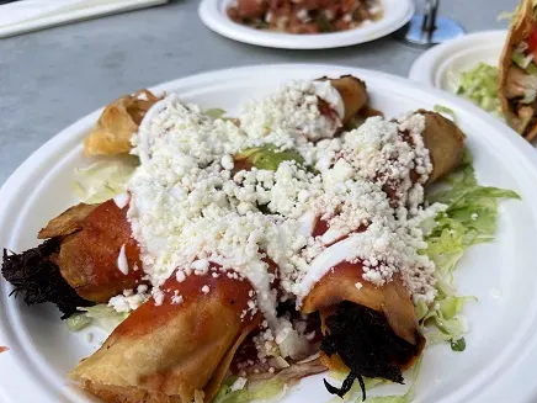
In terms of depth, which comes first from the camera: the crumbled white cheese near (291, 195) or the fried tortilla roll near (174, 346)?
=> The fried tortilla roll
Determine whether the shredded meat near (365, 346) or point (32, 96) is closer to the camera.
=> The shredded meat near (365, 346)
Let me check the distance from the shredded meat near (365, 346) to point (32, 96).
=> 358 millimeters
